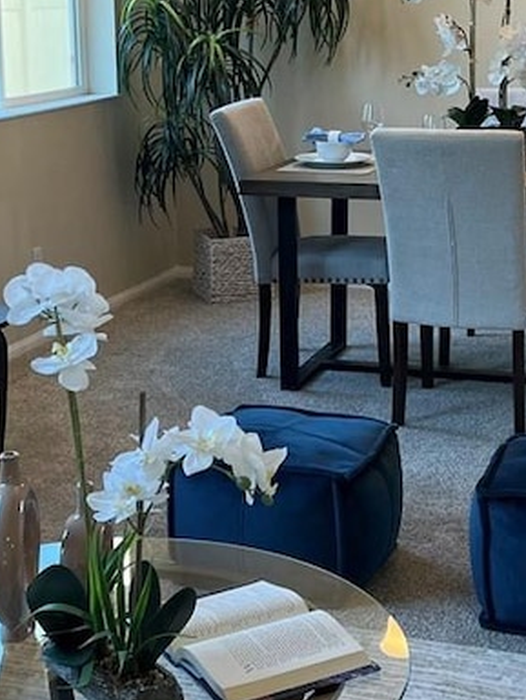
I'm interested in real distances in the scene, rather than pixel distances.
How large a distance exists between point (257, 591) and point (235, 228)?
4.01 metres

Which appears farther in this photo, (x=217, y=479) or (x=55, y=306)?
(x=217, y=479)

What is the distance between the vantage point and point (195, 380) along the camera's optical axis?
4.81 m

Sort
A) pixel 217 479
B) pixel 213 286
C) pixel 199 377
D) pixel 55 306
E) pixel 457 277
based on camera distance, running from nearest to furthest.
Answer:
pixel 55 306 < pixel 217 479 < pixel 457 277 < pixel 199 377 < pixel 213 286

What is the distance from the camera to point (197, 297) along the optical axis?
235 inches

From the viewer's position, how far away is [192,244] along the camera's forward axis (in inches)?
253

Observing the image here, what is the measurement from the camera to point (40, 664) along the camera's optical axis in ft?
6.63

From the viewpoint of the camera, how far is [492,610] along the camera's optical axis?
2.99 metres

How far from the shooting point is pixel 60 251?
5.43 m

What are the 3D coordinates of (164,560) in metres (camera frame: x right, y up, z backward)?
(-0.16, -0.35, -2.34)

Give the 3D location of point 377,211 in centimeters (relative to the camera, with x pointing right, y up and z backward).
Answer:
(50, 61, -606)

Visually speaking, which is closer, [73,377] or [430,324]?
[73,377]

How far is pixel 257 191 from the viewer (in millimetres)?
4491

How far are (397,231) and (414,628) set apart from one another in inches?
55.6

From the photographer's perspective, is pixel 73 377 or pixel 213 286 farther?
pixel 213 286

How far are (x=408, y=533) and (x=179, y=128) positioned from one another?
262cm

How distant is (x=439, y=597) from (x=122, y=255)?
10.2 feet

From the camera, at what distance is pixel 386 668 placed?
200 cm

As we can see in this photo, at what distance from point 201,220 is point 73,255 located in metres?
1.03

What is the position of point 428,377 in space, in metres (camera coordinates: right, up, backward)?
(0.55, -0.09, -4.66)

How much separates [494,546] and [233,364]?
85.7 inches

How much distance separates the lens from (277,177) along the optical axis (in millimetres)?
4511

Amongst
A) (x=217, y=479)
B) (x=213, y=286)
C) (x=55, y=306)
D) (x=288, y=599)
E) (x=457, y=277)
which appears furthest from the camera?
(x=213, y=286)
